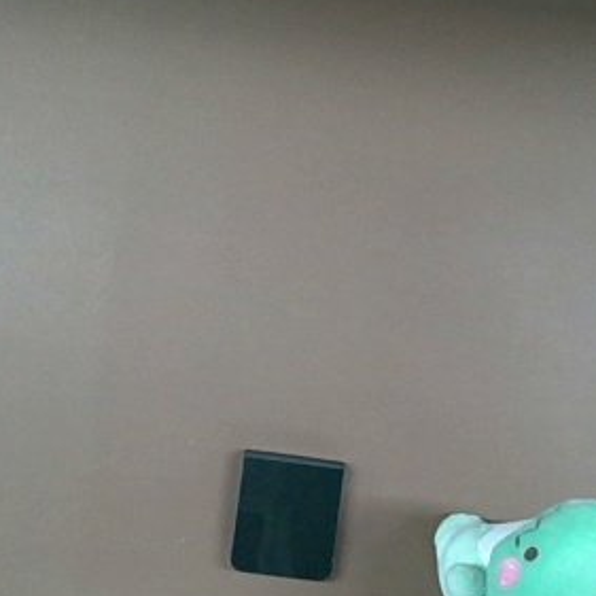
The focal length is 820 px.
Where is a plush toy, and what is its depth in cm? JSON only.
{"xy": [575, 582], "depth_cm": 41.4}
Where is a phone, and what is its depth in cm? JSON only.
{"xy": [289, 514], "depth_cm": 57.9}
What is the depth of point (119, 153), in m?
0.588
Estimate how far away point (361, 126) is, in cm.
58.8
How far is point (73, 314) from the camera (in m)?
0.587
